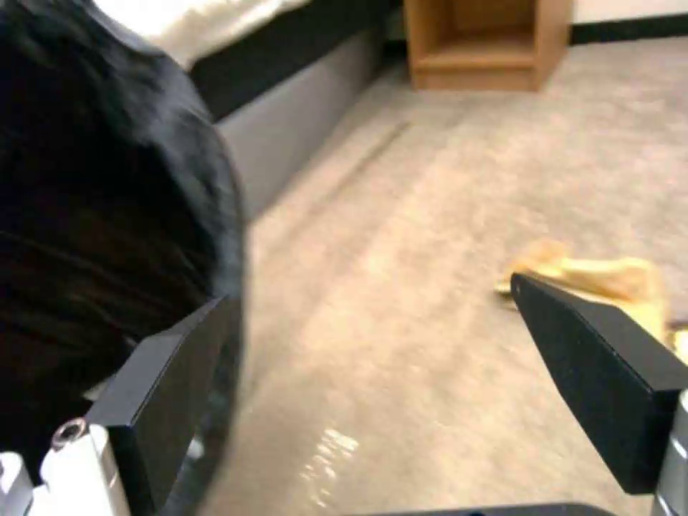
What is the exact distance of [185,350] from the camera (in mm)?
95

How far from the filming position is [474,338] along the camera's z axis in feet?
1.622

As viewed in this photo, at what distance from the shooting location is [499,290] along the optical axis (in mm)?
510

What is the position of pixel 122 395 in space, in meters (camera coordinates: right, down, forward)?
(-0.050, 0.024, 0.079)

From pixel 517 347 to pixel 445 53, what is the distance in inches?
36.33

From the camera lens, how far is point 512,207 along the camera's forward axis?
66.6cm

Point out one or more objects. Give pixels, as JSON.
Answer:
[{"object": "bin", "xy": [100, 215]}]

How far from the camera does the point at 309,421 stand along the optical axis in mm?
471

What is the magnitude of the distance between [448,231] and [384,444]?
349 millimetres

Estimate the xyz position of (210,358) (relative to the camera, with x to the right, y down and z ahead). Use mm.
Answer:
(-42, 24, 111)

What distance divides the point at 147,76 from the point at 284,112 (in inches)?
28.89

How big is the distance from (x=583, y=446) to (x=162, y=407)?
16.98 inches

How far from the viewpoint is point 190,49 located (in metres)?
0.670

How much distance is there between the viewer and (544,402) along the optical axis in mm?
411

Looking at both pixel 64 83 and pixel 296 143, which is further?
pixel 296 143

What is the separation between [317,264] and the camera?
692 mm

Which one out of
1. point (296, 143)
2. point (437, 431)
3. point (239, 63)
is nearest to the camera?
point (437, 431)

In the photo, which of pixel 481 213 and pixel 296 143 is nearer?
pixel 481 213
